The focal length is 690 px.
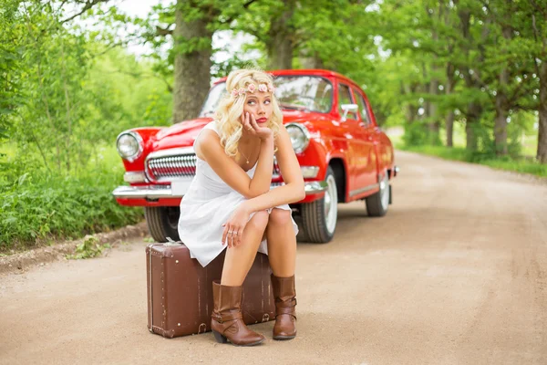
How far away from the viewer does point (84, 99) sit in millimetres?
9195

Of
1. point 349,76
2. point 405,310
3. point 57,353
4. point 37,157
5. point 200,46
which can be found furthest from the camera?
point 349,76

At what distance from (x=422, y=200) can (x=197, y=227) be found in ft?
27.5

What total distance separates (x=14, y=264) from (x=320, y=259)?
2.73 m

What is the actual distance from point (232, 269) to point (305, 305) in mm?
1090

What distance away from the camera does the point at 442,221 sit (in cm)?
895

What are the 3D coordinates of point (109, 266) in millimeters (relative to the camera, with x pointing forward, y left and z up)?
(6293, 1493, -770)

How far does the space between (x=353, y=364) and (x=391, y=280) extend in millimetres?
2134

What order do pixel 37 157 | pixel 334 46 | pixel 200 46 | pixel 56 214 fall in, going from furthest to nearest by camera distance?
pixel 334 46 → pixel 200 46 → pixel 37 157 → pixel 56 214

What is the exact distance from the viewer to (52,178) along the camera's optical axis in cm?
797

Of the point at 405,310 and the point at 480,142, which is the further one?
the point at 480,142

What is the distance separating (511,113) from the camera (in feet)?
87.7

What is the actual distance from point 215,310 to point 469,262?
312cm

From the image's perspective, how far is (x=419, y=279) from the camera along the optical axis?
17.9ft

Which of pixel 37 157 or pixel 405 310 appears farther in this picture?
pixel 37 157

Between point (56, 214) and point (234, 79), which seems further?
point (56, 214)

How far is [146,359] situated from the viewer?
3.51 meters

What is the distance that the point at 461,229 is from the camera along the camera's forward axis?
8164mm

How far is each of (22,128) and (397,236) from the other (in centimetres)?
462

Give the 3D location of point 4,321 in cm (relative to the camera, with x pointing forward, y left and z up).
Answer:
(432, 169, -87)

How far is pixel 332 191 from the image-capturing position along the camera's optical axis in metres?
7.54

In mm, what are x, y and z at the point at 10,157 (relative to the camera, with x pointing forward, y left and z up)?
(8023, 3060, 292)

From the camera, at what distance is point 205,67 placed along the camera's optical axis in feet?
39.3
